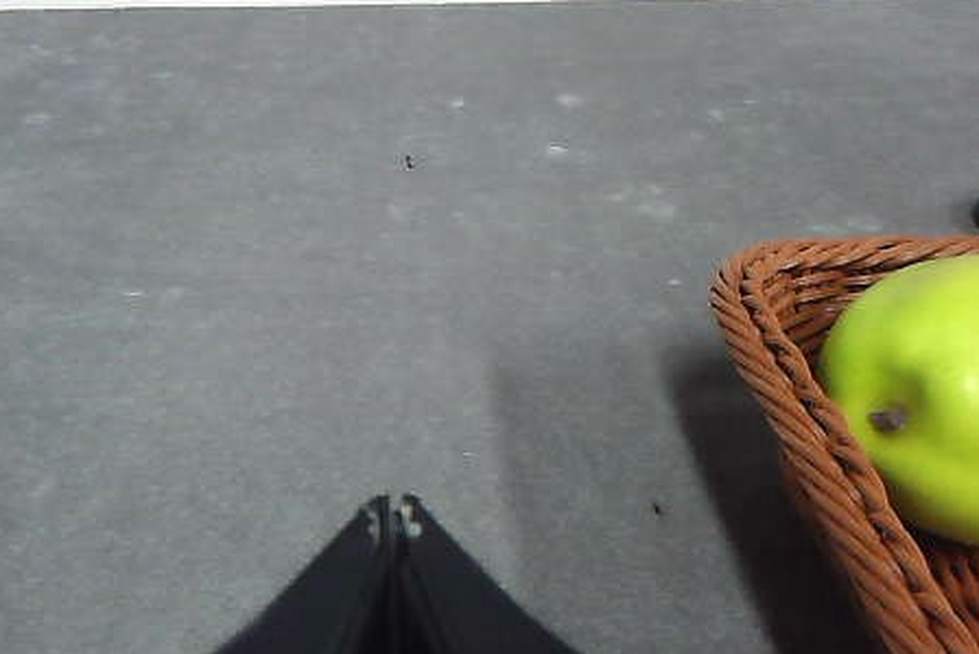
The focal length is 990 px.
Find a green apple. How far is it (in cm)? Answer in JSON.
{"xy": [947, 366], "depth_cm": 23.1}
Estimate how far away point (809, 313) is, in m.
0.30
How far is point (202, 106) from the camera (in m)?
0.57
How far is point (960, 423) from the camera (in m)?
0.23
